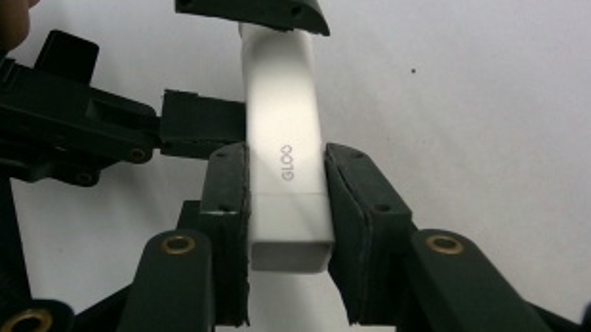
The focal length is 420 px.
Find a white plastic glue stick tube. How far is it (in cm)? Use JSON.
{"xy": [290, 235], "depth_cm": 7.6}
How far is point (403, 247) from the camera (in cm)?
6.8
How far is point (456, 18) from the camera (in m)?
0.212
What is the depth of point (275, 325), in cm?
16.0
